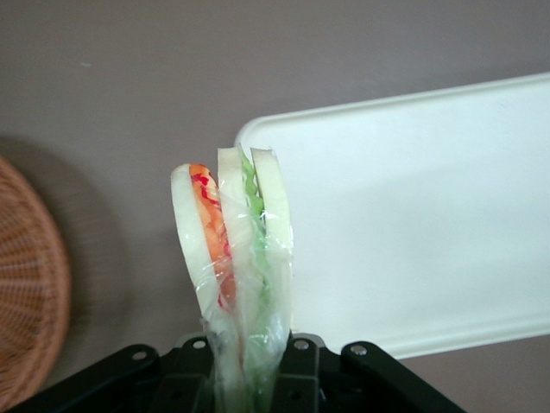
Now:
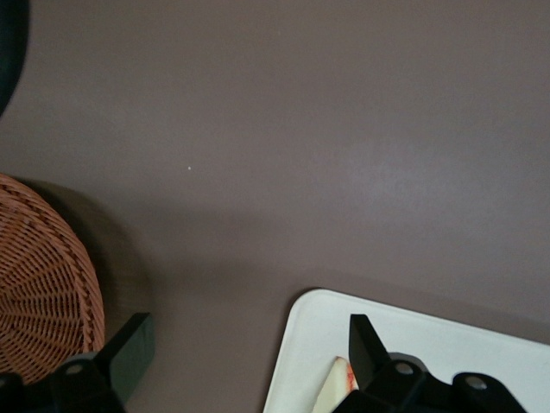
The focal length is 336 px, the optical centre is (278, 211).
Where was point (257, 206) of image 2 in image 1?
[167, 73]
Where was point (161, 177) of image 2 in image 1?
[64, 85]
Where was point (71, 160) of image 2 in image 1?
out of view
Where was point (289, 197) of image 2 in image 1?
[193, 52]
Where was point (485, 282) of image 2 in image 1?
[412, 55]
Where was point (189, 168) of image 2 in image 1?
[87, 65]
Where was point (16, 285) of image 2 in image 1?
out of view
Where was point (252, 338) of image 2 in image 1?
hidden
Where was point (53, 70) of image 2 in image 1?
out of view
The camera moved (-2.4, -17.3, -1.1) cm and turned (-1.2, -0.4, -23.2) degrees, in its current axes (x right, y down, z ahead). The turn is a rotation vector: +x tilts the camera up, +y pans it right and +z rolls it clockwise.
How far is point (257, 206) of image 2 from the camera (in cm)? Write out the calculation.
In image 1: (167, 73)
Lens distortion: small
Corrected for the turn = (167, 73) rotated by (1.2, 0.4, 23.2) degrees = (234, 33)
Parallax in y = 33 - 206 = -173 px
Pixels from centre = 33 - 211 = -178 px
Depth = (focal length * move down - pixels from centre * move ahead) / parallax = (336 * (-17.3) - (-178) * (-1.1)) / (-173) = (-5812.8 - 195.8) / (-173) = -6008.6 / (-173) = 34.7 cm
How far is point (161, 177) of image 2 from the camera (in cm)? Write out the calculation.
In image 1: (64, 85)
Lens distortion: small
Corrected for the turn = (64, 85) rotated by (1.2, 0.4, 23.2) degrees = (134, 3)
Parallax in y = 3 - 177 = -174 px
Pixels from centre = 3 - 211 = -208 px
Depth = (focal length * move down - pixels from centre * move ahead) / parallax = (336 * (-17.3) - (-208) * (-1.1)) / (-174) = (-5812.8 - 228.8) / (-174) = -6041.6 / (-174) = 34.7 cm
